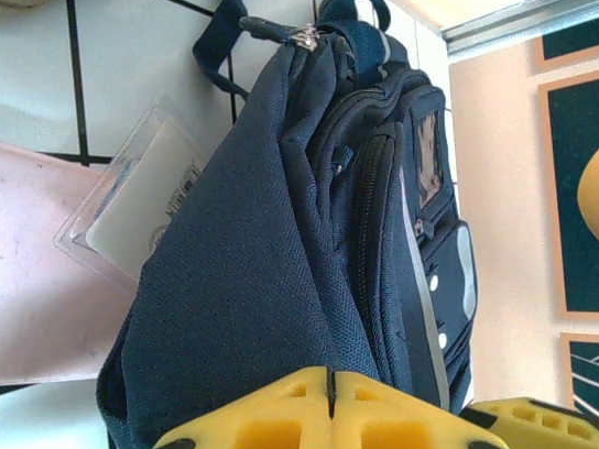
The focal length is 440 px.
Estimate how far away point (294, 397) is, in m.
0.077
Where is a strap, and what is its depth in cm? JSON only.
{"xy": [211, 47], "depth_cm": 27.4}
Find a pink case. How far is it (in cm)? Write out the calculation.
Location: (48, 317)
Edge pixels: (51, 157), (51, 380)
Apparent size = 380 − 157 = 223 px
True size ≈ 8.9 cm
Depth = focal length × true size / apparent size = 440 × 8.9 / 223 = 17.6 cm
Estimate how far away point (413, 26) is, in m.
0.523
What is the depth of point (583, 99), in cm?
57.5
